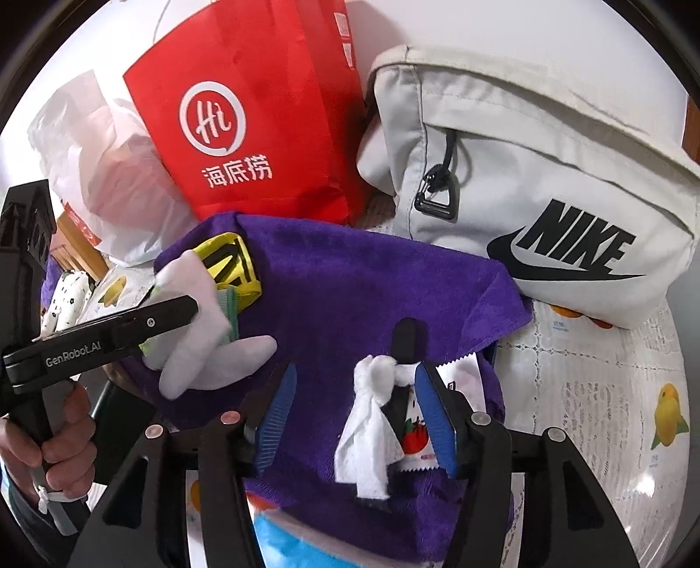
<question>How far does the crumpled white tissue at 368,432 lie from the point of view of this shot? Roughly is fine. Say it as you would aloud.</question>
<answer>fourteen centimetres</answer>
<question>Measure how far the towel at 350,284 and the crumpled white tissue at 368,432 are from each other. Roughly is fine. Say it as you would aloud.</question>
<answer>thirteen centimetres</answer>
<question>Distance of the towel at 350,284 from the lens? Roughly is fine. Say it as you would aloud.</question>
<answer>twenty-four centimetres</answer>
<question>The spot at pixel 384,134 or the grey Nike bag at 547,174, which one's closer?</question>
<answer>the grey Nike bag at 547,174</answer>
